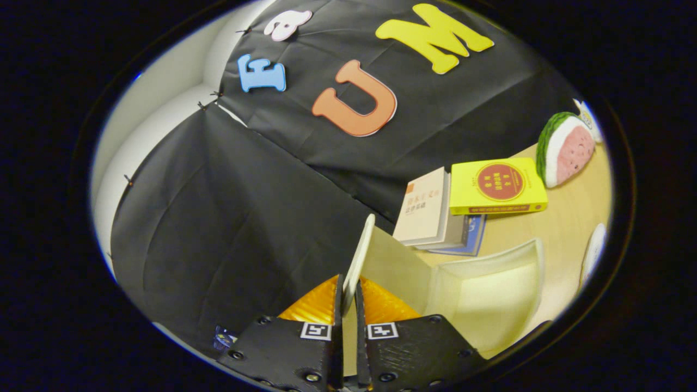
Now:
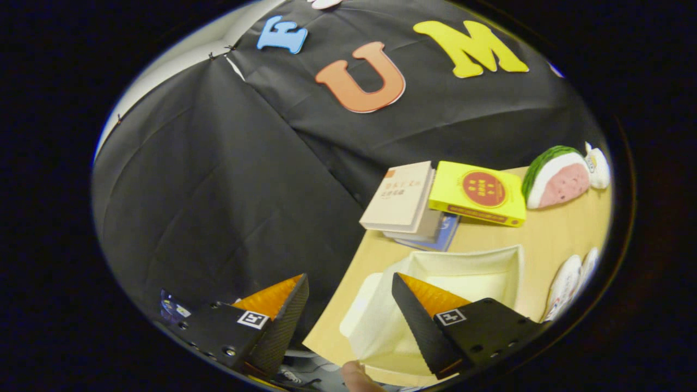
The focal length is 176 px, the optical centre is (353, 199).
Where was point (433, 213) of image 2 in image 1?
[457, 218]
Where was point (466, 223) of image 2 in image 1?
[493, 219]
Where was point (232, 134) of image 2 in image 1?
[253, 180]
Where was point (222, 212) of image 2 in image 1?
[263, 252]
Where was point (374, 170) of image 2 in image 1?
[395, 187]
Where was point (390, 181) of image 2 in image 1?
[411, 195]
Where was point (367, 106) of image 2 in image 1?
[370, 128]
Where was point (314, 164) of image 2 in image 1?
[339, 193]
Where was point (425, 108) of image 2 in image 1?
[421, 116]
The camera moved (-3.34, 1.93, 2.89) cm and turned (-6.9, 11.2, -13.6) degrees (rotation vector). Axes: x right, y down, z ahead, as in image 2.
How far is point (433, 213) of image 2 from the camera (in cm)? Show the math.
Match in image 1: (457, 218)
Lens distortion: too large to triangulate
Estimated depth ~ 42.1 cm
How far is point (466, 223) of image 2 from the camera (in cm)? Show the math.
Match in image 1: (493, 219)
Lens distortion: too large to triangulate
Estimated depth ~ 41.9 cm
